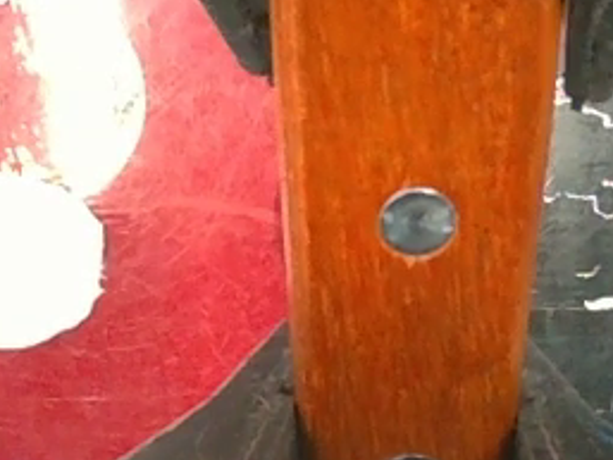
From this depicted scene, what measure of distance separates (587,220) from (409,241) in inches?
11.06

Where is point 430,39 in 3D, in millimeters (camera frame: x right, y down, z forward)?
(10, -16, 85)

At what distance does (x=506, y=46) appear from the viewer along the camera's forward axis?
0.085 m

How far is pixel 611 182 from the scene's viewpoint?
359 mm

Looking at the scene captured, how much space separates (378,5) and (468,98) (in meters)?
0.011

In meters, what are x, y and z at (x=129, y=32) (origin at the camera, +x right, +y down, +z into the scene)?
(-0.056, -0.064, 0.340)

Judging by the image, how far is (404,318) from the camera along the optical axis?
0.099m

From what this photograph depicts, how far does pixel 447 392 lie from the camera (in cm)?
10.4

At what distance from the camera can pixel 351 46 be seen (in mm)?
85

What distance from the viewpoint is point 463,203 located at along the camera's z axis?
3.65 inches

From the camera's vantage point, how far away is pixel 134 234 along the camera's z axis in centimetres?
34.8

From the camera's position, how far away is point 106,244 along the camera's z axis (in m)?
0.348

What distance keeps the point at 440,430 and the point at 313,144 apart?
35 mm

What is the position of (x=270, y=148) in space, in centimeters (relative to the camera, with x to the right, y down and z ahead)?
(-1.1, -2.7, 34.7)

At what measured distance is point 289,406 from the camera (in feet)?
0.352

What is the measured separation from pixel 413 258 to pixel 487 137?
0.046 ft
